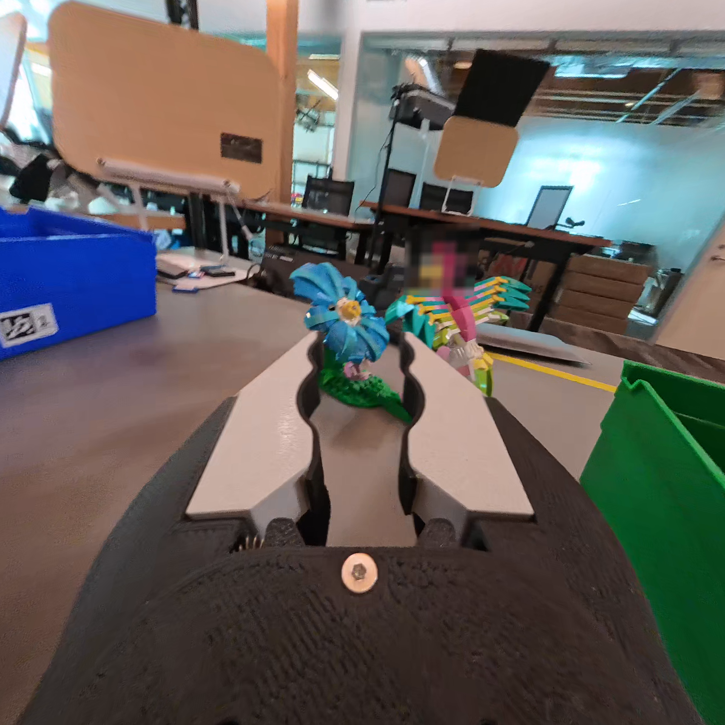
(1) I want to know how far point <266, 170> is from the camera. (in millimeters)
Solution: 549
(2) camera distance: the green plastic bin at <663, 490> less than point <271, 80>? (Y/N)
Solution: Y
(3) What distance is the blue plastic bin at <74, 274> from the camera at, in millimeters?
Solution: 299
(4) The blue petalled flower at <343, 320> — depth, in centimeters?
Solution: 29.4
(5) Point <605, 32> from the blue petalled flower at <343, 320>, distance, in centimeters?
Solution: 409.1
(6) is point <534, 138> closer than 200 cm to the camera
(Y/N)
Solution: N
